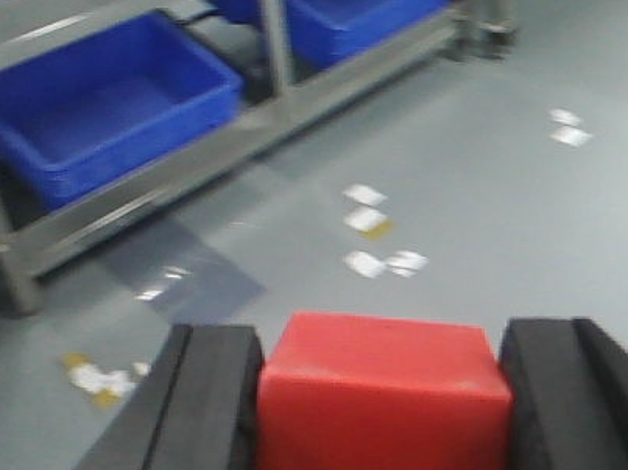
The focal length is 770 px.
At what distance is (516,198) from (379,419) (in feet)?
5.08

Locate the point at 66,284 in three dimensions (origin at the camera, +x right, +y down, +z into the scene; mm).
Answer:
(-480, 92, 1572)

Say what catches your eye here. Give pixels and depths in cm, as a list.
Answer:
- red block (382, 442): 10.5 cm

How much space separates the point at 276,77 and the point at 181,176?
0.996 ft

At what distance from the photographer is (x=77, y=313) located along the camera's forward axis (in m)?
1.51

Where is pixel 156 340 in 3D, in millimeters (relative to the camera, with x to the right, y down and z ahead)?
(-280, 186, 1439)

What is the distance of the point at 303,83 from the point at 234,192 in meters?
0.32

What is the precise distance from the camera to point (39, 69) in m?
1.70

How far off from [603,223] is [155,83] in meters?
1.05

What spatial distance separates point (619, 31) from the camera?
2036mm

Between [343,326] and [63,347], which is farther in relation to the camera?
[63,347]

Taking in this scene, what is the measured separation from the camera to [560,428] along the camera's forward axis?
0.306 feet

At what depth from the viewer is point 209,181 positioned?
1.75 metres

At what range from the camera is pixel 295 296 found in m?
1.47

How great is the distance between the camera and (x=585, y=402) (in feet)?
0.32

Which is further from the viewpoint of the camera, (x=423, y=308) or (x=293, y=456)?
(x=423, y=308)

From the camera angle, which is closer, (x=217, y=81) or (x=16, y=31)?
(x=16, y=31)

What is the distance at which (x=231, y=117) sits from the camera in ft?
5.58
